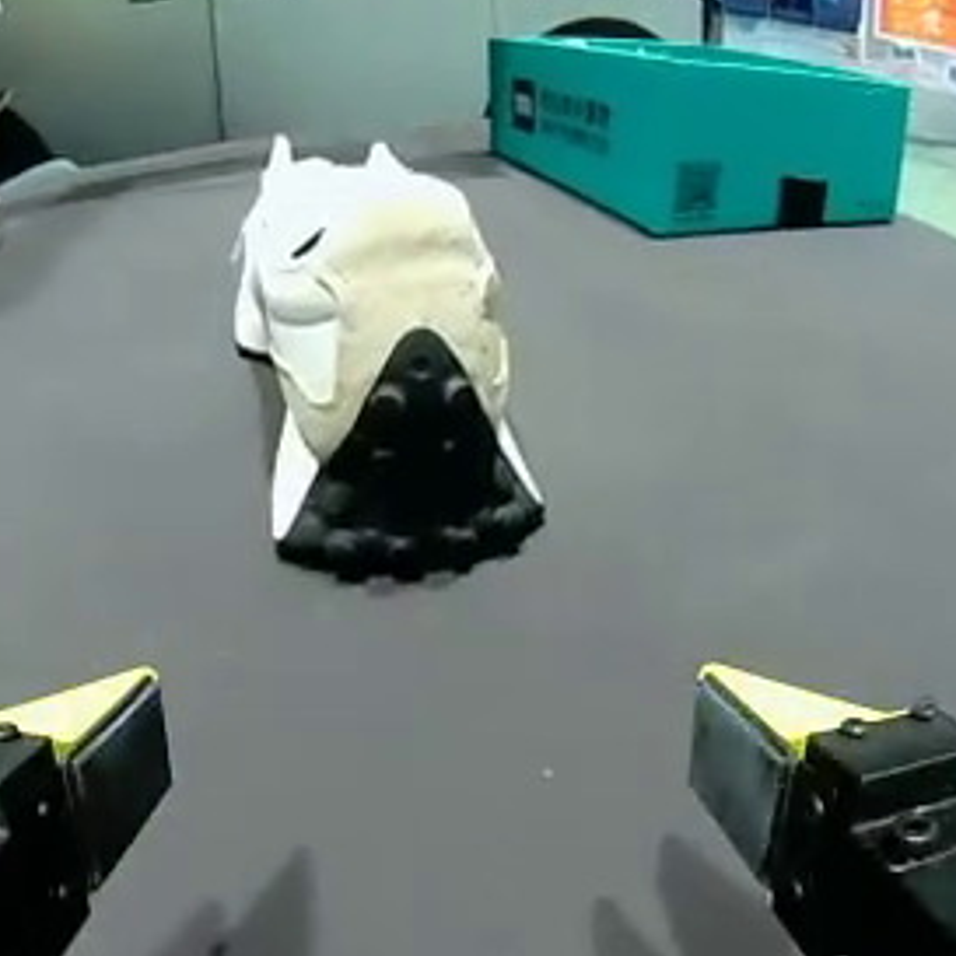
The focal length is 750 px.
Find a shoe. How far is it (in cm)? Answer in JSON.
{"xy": [362, 260], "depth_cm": 20.9}
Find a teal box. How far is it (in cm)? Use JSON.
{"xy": [698, 138], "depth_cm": 51.2}
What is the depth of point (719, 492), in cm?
27.2
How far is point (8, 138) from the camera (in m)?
2.171
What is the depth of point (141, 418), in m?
0.335
